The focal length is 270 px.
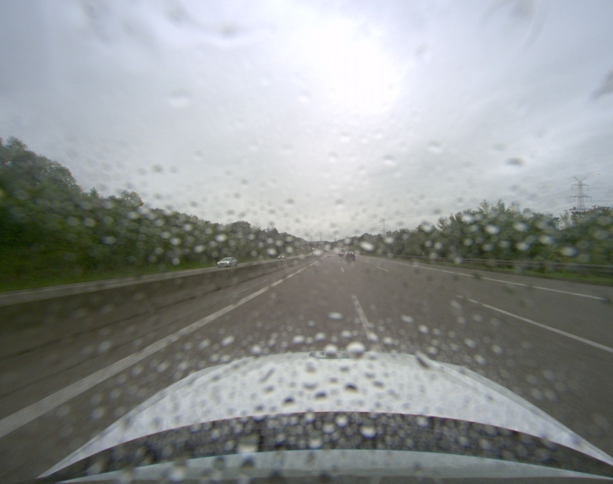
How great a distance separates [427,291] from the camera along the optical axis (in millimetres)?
9634

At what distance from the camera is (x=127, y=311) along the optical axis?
6.83 meters

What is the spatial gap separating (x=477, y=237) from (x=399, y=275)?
63.4ft

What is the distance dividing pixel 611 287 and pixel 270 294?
13.2 meters

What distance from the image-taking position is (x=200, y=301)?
362 inches

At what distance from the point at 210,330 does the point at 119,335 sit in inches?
67.5

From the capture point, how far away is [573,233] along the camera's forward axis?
2022cm

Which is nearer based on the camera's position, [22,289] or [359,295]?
[359,295]

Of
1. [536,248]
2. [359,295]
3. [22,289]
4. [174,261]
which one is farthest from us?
[174,261]

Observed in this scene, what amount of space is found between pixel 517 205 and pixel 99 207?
204 feet

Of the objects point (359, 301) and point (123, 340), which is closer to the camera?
point (123, 340)

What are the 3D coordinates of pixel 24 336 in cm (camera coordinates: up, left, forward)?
(-155, 464, 475)

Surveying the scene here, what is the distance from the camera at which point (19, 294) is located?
55.8 ft

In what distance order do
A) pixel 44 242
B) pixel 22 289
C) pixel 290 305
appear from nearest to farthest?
pixel 290 305
pixel 22 289
pixel 44 242

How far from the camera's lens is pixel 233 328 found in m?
5.53

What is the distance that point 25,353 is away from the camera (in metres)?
4.63

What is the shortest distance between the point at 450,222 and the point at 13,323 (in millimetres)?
39063

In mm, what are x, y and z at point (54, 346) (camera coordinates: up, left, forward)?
(-1819, 4398, 4994)

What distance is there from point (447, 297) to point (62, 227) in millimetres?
40118

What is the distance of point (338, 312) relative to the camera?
259 inches

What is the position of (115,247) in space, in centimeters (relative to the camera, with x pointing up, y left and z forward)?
(-74, 2389, 3557)

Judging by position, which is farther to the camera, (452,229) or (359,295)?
(452,229)

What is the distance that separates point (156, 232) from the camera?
49.7 m
